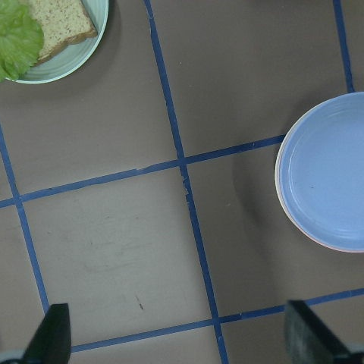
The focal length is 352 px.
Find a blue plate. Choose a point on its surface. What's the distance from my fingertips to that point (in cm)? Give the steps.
Where the fingertips would meet: at (175, 309), depth ≈ 16.0 cm
Blue plate: at (339, 182), depth ≈ 48.2 cm
Forward = object depth − fingertip depth = 48.2 − 16.0 = 32.2 cm
Right of the fingertips ≈ 25.1 cm
Down from the fingertips ≈ -5.8 cm
Straight-line distance = √(forward² + right² + down²) = √(32.2² + 25.1² + (-5.8)²) = 41.2 cm
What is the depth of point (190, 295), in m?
0.514
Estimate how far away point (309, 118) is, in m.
0.457
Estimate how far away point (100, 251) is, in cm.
51.2
